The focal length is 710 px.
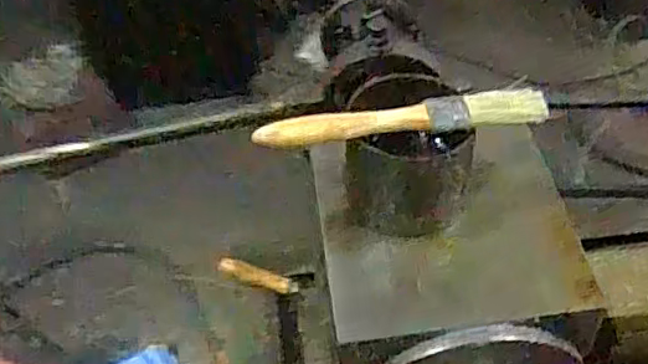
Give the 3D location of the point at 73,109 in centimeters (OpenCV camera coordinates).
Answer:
(-21.2, -6.1, 62.9)

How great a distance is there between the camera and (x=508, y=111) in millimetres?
396

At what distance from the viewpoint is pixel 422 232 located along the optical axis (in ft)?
1.384

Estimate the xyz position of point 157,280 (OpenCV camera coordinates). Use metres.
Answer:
(-0.179, 0.106, 0.784)

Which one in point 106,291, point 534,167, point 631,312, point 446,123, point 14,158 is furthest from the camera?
point 106,291

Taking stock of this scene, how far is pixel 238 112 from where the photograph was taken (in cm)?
64.2

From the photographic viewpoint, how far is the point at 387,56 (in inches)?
23.96

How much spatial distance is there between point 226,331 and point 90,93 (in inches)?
11.95

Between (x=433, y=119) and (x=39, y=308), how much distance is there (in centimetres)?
54.5

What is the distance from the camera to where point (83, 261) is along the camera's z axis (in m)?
0.764

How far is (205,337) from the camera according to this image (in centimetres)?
78.1

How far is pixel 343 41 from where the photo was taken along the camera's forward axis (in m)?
0.585

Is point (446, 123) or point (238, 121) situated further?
point (238, 121)

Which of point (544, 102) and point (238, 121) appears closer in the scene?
point (544, 102)

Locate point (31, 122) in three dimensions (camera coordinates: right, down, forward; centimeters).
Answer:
(-25.1, -5.1, 64.0)

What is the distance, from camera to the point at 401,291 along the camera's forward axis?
0.442m

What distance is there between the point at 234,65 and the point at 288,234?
0.792ft

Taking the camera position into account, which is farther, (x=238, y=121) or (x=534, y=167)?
(x=238, y=121)

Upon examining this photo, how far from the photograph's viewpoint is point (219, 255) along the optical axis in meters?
0.776

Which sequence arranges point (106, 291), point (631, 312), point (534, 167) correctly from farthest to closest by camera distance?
point (106, 291), point (631, 312), point (534, 167)

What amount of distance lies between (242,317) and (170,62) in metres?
0.316

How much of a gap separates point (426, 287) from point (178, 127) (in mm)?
307

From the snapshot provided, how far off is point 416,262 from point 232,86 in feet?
0.855
